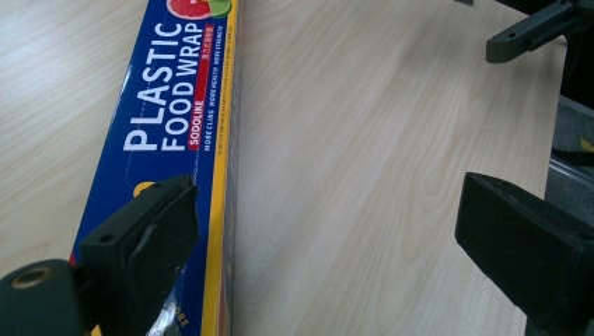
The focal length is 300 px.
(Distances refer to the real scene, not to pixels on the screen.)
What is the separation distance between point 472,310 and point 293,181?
0.12m

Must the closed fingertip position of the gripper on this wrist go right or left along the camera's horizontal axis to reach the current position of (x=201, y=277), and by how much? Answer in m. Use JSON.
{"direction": "left", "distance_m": 0.040}

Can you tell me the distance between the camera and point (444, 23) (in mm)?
300

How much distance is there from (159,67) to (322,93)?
0.12m

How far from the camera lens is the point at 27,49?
209 millimetres

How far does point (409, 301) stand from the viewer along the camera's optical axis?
162mm

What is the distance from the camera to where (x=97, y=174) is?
126mm

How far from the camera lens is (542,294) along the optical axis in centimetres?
6.5

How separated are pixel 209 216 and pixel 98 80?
163mm

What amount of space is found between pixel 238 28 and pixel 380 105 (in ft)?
0.38

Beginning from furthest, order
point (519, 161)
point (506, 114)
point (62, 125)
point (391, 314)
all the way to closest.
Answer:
point (506, 114) > point (519, 161) > point (62, 125) > point (391, 314)

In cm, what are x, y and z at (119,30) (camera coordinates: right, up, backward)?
(-13.6, 10.6, -23.2)

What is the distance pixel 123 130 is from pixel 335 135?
0.13 metres

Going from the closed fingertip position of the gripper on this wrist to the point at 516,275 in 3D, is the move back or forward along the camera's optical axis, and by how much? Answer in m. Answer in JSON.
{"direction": "back", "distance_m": 0.041}

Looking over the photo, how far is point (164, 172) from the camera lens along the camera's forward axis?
11.7 cm

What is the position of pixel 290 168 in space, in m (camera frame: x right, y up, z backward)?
(-0.003, -0.001, -0.192)

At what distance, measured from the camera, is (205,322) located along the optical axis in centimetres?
8.9

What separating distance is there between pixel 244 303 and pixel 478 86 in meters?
0.25

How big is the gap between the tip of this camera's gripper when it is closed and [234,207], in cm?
7.1

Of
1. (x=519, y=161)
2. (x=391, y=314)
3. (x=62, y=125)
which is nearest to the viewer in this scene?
(x=391, y=314)

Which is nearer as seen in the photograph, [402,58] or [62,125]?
[62,125]

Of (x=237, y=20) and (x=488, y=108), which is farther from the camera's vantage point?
(x=488, y=108)

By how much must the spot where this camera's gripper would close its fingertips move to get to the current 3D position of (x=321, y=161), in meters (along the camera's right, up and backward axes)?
(0.006, 0.010, -0.086)

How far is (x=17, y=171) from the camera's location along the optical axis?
167mm

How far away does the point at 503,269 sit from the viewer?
0.08m

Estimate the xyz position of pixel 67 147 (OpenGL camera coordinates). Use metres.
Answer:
(-0.135, 0.012, -0.178)

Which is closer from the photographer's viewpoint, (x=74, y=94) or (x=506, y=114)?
(x=74, y=94)
